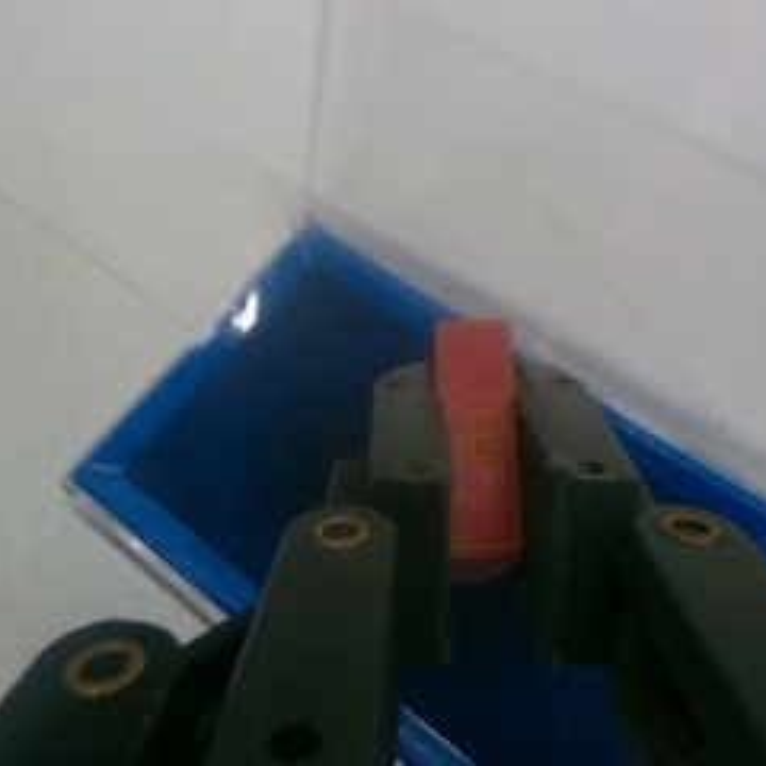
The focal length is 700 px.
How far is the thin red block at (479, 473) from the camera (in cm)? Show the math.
Real span ~ 3.8 cm
Opposite edges: (473, 319), (483, 577)
Apparent span = sqrt((483 - 473)**2 + (577 - 319)**2) = 258 px
Distance = focal length * real span / apparent span = 700 * 3.8 / 258 = 10.3 cm
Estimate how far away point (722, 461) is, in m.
0.162
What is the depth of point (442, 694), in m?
0.131
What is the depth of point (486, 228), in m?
0.192
